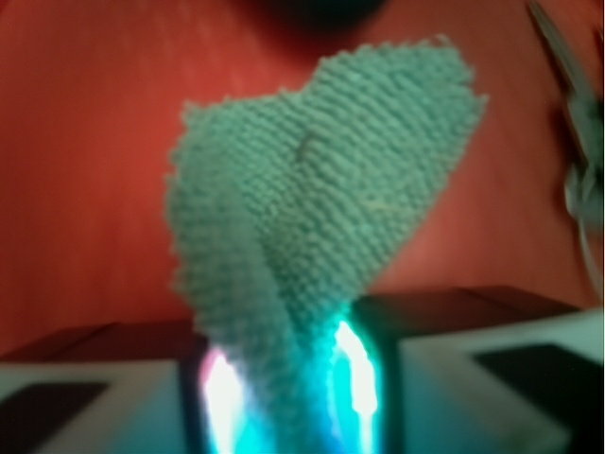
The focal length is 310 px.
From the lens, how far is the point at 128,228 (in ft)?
0.23

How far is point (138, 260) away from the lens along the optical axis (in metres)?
0.07

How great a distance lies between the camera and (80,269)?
0.234 ft

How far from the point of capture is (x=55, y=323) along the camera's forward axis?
7.1 cm

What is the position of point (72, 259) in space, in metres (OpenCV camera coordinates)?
(-0.051, 0.007, 0.071)

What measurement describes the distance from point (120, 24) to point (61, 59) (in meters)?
0.02

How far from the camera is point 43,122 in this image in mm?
72

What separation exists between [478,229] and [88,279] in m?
0.09

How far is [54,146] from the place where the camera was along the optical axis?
0.07 meters

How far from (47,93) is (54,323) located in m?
0.06

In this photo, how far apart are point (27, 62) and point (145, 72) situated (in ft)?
0.11

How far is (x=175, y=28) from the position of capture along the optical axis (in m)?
0.07

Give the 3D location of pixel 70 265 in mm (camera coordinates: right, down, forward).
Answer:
(-52, 8, 71)

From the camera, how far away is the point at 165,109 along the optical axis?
0.236 feet

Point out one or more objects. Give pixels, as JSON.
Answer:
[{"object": "blue cloth", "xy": [321, 199]}]
